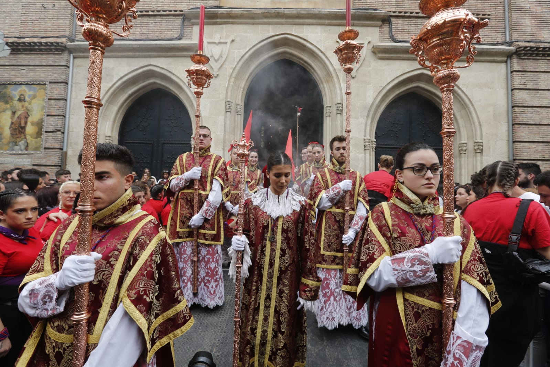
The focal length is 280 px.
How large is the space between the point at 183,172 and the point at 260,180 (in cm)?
319

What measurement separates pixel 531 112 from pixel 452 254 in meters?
10.4

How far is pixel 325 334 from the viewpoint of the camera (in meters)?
3.74

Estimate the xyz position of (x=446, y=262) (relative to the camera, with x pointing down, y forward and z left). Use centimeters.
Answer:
(44, 158, -95)

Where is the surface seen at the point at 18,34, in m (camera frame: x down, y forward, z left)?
(-5.00, 9.59, 8.63)

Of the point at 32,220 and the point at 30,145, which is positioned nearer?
the point at 32,220

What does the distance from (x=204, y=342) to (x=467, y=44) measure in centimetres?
376

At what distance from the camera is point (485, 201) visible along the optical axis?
9.15 ft

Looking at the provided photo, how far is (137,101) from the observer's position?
10.1 meters

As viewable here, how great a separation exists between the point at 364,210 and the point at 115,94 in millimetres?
9261

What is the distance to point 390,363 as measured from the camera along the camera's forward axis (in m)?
1.73

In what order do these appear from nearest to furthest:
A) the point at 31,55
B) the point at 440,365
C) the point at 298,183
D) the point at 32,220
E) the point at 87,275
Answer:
the point at 87,275
the point at 440,365
the point at 32,220
the point at 298,183
the point at 31,55

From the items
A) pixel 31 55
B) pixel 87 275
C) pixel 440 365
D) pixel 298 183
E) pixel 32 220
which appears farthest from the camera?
pixel 31 55

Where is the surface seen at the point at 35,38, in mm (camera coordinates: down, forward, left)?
(-4783, 9414, 7917)

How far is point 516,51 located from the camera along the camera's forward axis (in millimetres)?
8883

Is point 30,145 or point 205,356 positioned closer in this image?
point 205,356

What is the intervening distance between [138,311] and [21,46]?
1227 centimetres

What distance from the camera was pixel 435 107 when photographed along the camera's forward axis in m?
9.84

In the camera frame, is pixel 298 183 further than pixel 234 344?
Yes

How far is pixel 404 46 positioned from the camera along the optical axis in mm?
8750

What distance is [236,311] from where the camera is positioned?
2539mm

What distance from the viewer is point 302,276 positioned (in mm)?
2605

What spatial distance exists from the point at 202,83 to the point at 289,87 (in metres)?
7.12
